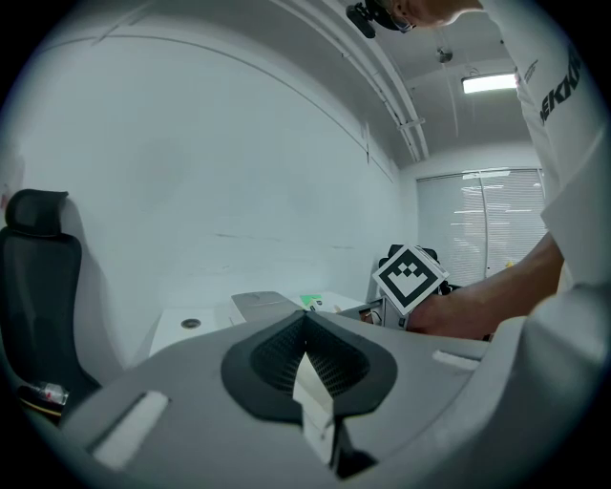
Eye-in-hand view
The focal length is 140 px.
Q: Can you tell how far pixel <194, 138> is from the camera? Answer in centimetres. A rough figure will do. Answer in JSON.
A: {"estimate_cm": 44}
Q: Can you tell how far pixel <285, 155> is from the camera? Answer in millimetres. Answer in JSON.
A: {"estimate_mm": 740}
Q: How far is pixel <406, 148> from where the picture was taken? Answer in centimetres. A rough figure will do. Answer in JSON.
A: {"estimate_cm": 219}
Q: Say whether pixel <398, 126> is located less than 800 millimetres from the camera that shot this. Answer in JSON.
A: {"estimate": false}
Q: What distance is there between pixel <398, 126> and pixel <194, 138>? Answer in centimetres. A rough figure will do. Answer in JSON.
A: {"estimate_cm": 229}
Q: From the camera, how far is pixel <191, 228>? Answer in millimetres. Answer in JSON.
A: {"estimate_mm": 473}
